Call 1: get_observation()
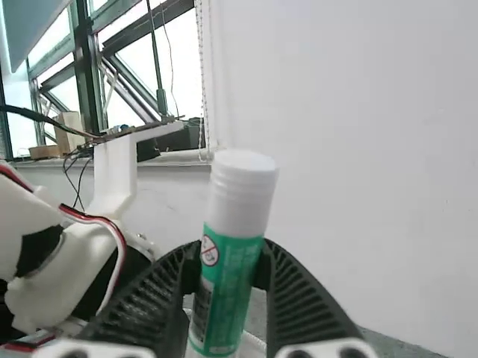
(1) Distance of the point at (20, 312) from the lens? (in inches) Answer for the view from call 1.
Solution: Roughly 5.3 in from the viewpoint.
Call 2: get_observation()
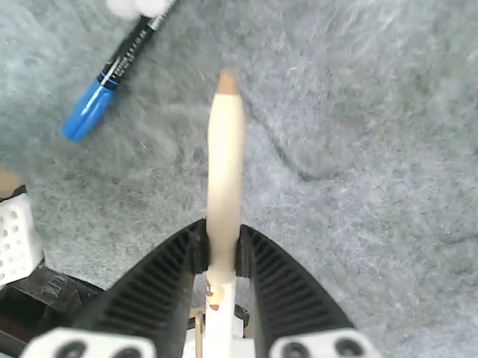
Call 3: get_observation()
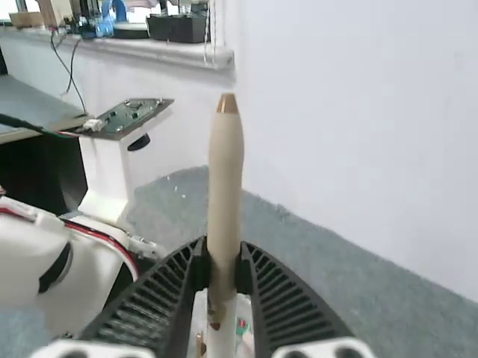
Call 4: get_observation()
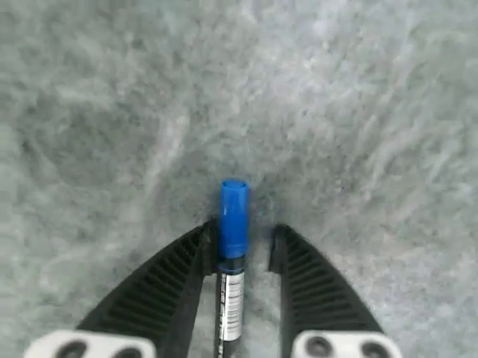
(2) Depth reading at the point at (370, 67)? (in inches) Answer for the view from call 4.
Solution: Its depth is about 4.0 in.
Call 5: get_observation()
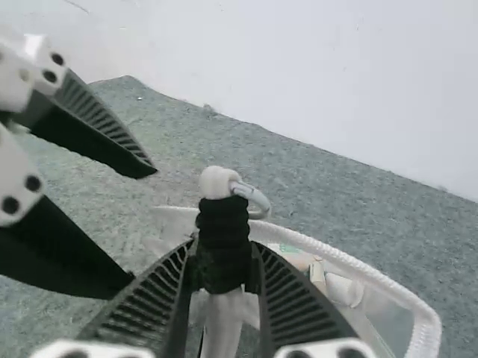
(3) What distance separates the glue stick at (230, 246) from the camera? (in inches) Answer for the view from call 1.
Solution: I'd say 4.5 in.
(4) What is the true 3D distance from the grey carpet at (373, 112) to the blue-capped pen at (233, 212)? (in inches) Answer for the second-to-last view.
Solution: Looks like 2.2 in.
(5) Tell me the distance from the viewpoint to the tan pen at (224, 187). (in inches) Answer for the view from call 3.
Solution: The camera is 4.4 in from the tan pen at (224, 187).
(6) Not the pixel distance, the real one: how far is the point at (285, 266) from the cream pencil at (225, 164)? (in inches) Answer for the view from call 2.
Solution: My estimate is 1.5 in.
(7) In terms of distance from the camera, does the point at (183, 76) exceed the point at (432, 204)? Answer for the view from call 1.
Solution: yes
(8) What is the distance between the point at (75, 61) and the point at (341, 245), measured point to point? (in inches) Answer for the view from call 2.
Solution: Around 8.0 in.
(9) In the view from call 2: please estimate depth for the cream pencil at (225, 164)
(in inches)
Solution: It's about 4.4 in away.
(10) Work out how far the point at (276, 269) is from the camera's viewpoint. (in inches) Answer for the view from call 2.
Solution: The point at (276, 269) sits about 4.2 in away.
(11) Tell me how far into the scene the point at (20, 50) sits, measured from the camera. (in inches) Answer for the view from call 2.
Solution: Looks like 7.3 in.
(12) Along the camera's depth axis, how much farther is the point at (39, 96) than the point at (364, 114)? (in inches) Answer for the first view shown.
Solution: By about 68.8 in.
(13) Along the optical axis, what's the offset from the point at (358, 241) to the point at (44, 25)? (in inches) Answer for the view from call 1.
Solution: The gap is 42.2 in.
